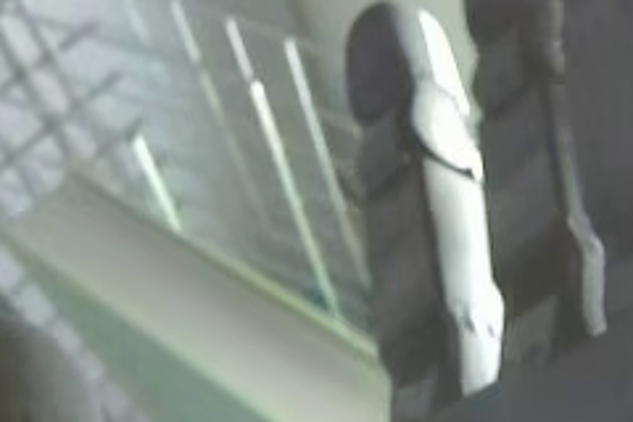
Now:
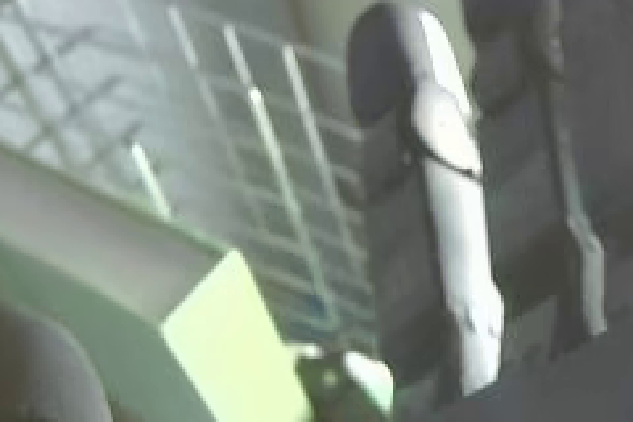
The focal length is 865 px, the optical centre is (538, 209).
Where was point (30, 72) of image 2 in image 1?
[32, 67]
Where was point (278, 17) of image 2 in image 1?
[279, 12]
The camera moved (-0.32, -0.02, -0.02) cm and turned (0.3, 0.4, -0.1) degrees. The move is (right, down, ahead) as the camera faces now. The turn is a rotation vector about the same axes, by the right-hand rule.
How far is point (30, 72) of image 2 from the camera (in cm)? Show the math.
Same point in image 1: (32, 67)
Lens distortion: small
With the camera's turn undone = (32, 67) rotated by (-0.3, -0.4, 0.1) degrees = (25, 70)
Parallax in x = 25 − 30 = -5 px, too small to triangulate
Depth ≈ 38.3 cm
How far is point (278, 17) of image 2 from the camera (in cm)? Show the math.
Same point in image 1: (279, 12)
Lens distortion: small
With the camera's turn undone = (279, 12) rotated by (-0.3, -0.4, 0.1) degrees = (273, 16)
Parallax in x = 273 − 278 = -5 px, too small to triangulate
Depth ≈ 51.4 cm
